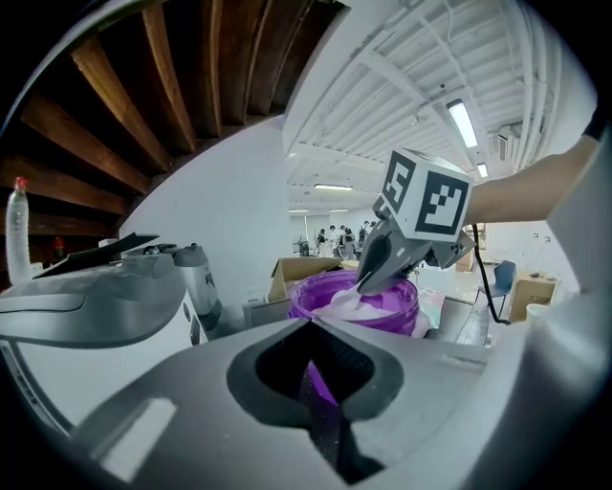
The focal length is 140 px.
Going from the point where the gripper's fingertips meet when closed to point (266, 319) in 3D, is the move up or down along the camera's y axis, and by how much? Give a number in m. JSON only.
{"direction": "down", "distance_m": 0.163}

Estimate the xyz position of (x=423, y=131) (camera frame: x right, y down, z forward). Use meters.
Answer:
(1.787, -1.784, 1.513)

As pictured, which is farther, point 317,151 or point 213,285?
point 317,151

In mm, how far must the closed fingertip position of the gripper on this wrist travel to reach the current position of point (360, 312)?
143

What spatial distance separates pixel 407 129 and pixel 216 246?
115.57 inches

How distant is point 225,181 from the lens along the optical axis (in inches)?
44.89

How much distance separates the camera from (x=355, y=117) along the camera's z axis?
1.45 meters

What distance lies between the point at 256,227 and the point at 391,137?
2.49m

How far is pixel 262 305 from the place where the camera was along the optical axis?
491 millimetres

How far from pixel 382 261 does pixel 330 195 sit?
14.998 feet

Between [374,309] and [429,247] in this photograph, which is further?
[374,309]

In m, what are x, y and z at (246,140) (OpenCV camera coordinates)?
(-0.600, -1.053, 1.176)

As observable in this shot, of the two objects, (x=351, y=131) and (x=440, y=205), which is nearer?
(x=440, y=205)

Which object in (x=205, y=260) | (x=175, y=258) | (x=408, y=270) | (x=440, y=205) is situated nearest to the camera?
(x=440, y=205)

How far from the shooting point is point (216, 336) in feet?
2.45

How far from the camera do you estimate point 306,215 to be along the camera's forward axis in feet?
16.85

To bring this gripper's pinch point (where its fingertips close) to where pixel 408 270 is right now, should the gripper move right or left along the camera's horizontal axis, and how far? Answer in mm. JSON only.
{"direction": "right", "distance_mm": 115}

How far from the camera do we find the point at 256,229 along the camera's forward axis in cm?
132.6

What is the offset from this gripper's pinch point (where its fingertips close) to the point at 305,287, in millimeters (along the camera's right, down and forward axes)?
(-11, 13, 120)

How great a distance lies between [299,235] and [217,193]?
4.08 meters

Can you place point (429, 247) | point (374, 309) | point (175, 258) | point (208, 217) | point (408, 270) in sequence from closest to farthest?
point (429, 247), point (408, 270), point (374, 309), point (175, 258), point (208, 217)

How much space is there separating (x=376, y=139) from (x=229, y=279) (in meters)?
2.86

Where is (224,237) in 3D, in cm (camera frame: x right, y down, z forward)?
(-73.5, -8.2, 118.2)

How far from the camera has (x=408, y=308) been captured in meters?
0.11

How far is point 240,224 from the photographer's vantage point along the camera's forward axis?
4.091 feet

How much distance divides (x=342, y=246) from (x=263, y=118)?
423.2 cm

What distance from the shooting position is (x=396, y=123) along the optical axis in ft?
4.87
